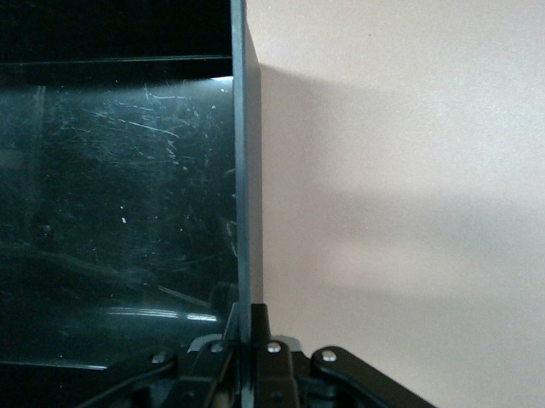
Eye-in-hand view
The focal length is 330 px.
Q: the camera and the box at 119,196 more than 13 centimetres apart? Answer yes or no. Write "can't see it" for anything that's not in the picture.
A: Yes.
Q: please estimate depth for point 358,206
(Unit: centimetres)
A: 21.7 centimetres.
